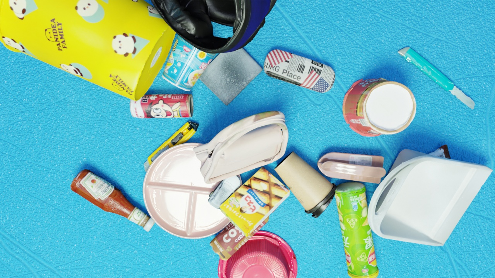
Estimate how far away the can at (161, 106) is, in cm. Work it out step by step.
Opposite edges: (129, 106), (193, 105)
Physical size ~ 14.3 cm
Size in pixels = sqrt((193 - 129)**2 + (106 - 105)**2) = 64 px
Focal length ~ 350 px
Depth = focal length * physical size / size in pixels = 350 * 14.3 / 64 = 78.2 cm
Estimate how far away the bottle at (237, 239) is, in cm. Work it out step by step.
Opposite edges: (221, 259), (267, 216)
Physical size ~ 14.7 cm
Size in pixels = sqrt((267 - 221)**2 + (259 - 216)**2) = 63 px
Depth = focal length * physical size / size in pixels = 350 * 14.7 / 63 = 81.7 cm
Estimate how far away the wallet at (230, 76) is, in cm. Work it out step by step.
Opposite edges: (249, 54), (211, 91)
Physical size ~ 12.0 cm
Size in pixels = sqrt((249 - 211)**2 + (91 - 54)**2) = 53 px
Depth = focal length * physical size / size in pixels = 350 * 12.0 / 53 = 79.2 cm
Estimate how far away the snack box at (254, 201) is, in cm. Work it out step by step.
Opposite edges: (231, 222), (276, 178)
Physical size ~ 14.2 cm
Size in pixels = sqrt((276 - 231)**2 + (222 - 178)**2) = 63 px
Depth = focal length * physical size / size in pixels = 350 * 14.2 / 63 = 78.9 cm
